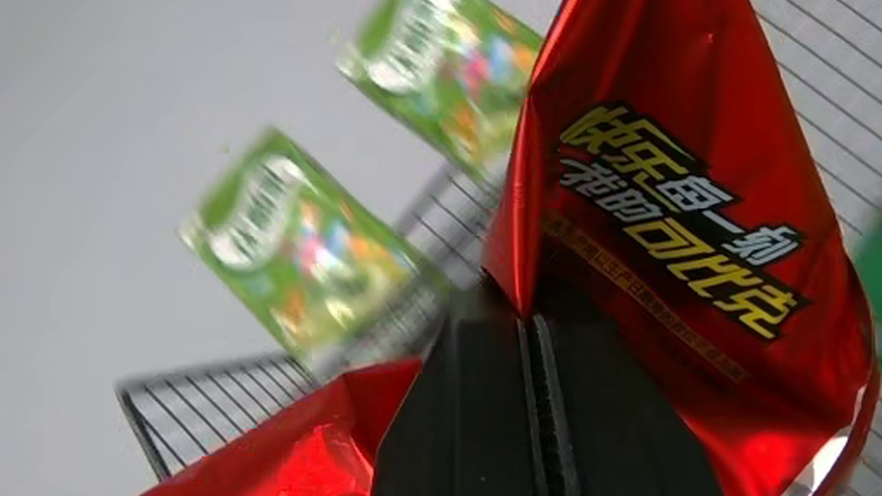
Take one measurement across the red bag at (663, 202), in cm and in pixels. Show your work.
True span: about 4.5 cm
Endpoints: (490, 270), (806, 147)
Span in the image = sqrt((806 - 490)^2 + (270 - 147)^2) = 339 px
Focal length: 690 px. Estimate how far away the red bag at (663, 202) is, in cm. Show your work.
Distance = focal length * true span / span in the image = 690 * 4.5 / 339 = 9.2 cm
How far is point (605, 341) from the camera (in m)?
0.077
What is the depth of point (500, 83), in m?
0.316
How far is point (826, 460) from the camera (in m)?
0.111
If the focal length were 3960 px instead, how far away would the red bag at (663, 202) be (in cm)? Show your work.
Distance = focal length * true span / span in the image = 3960 * 4.5 / 339 = 52.6 cm
